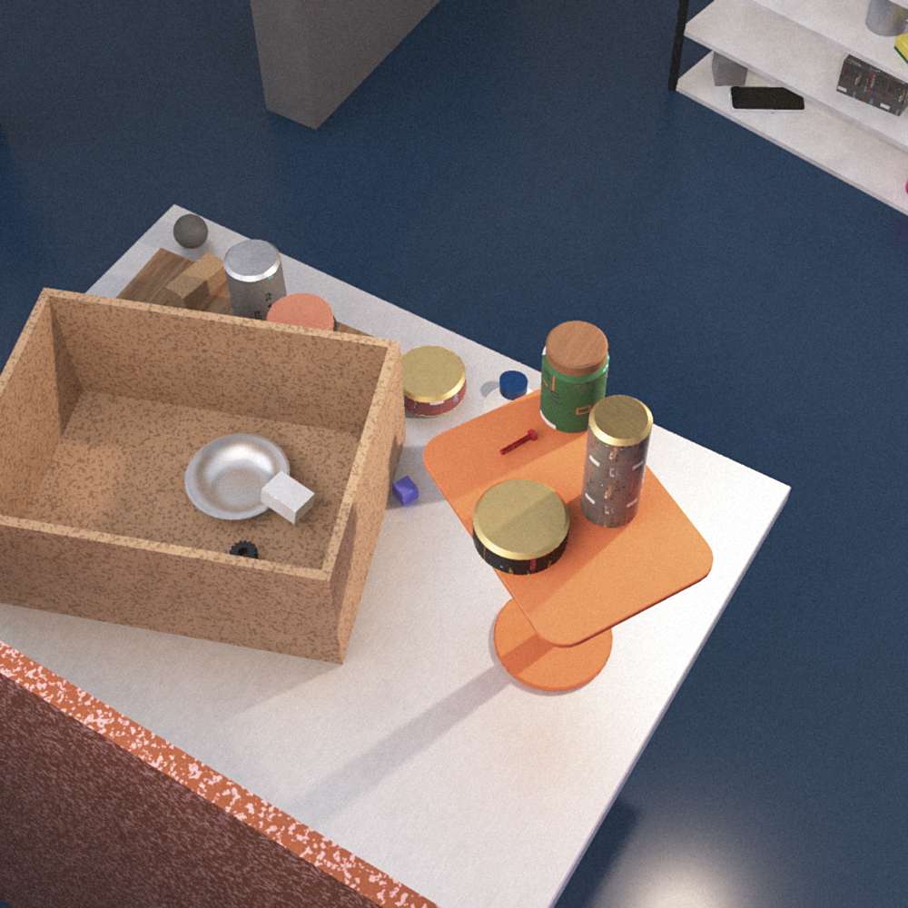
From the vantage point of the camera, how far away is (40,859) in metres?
1.606

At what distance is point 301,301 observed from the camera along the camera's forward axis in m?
1.654

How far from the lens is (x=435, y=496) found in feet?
5.385

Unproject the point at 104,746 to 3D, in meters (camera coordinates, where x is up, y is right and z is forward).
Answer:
(-0.213, -0.253, 1.063)

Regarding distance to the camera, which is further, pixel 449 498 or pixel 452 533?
pixel 452 533

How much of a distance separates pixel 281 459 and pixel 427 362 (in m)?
0.208

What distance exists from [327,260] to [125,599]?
1.367 metres

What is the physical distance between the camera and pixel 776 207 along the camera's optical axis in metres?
2.829

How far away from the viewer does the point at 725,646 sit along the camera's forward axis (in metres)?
2.277

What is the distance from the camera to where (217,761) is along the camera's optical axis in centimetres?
146.0

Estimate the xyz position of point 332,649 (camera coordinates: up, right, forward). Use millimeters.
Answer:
(-200, -124, 1496)

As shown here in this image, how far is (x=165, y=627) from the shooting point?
1.535m

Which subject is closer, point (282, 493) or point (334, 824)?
point (334, 824)

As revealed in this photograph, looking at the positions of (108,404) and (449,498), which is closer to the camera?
(449,498)

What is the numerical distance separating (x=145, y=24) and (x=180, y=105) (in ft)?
0.920

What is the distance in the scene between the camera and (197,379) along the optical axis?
1.667 metres

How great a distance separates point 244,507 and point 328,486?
9.6 centimetres
